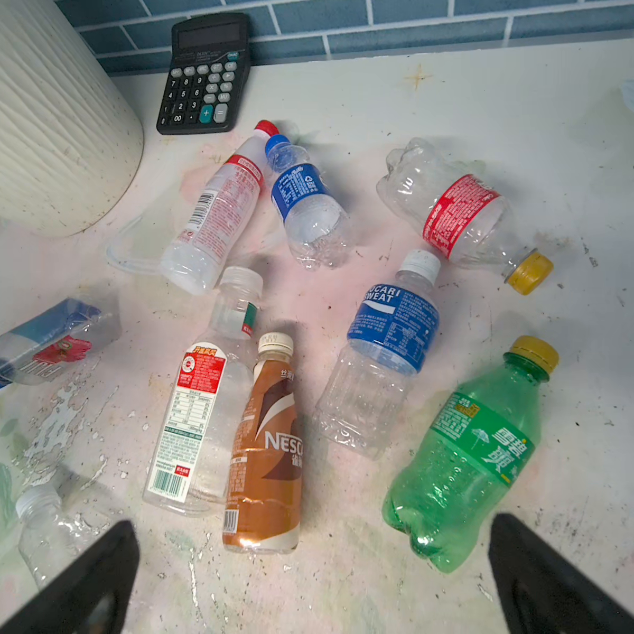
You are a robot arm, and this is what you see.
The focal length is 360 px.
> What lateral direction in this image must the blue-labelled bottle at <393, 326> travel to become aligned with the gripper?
left
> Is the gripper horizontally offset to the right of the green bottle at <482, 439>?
no
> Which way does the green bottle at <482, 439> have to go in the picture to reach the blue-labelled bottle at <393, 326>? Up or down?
up
